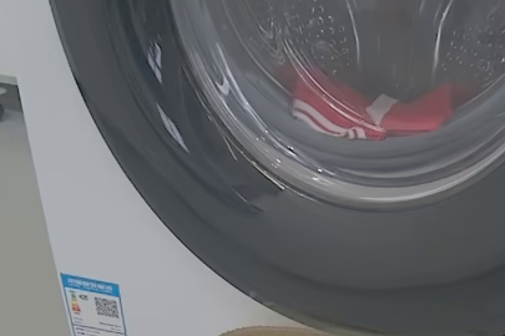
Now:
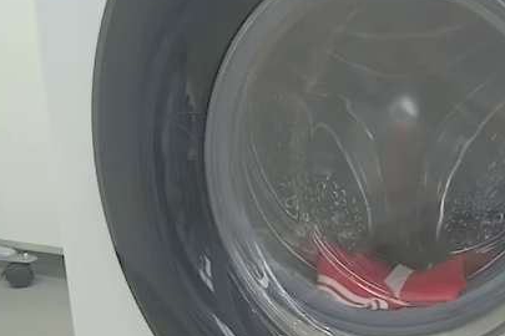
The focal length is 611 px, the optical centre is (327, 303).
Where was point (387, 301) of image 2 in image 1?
[365, 130]
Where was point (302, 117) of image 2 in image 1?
out of view
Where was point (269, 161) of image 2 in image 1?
out of view
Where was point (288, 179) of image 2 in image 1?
out of view
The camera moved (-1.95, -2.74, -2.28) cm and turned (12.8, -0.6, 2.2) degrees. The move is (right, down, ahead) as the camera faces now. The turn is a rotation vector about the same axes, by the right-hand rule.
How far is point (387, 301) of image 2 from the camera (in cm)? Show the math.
Same point in image 1: (365, 130)
Lens distortion: small
Without the rotation = (365, 130) rotated by (-12.8, 0.6, -2.2) degrees = (366, 269)
Parallax in y = 269 - 301 = -32 px
Pixels from centre = 269 - 303 = -34 px
Depth = (focal length * move down - pixels from centre * move ahead) / parallax = (611 * (-2.74) - (-34) * (-2.28)) / (-32) = (-1674.14 - 77.52) / (-32) = -1751.66 / (-32) = 54.7 cm
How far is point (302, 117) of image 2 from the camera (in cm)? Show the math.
Same point in image 1: out of view, so can't triangulate
Depth by eye: about 51.3 cm
